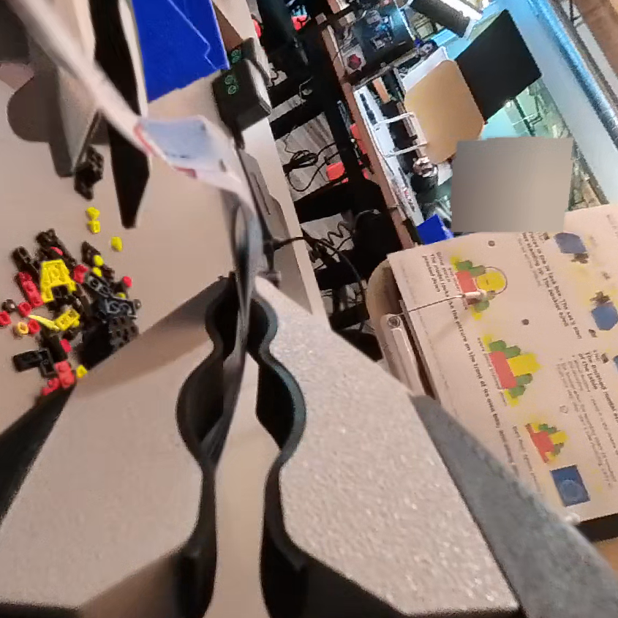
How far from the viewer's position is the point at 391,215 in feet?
6.895

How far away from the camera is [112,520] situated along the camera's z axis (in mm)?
70

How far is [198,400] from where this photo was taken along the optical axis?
0.316 feet

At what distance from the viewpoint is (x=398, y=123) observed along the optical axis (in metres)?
2.442

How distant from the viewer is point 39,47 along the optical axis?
17.9 centimetres

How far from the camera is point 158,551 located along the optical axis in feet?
0.220

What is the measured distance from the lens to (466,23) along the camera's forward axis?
230.2 cm

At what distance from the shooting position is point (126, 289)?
1.378 ft
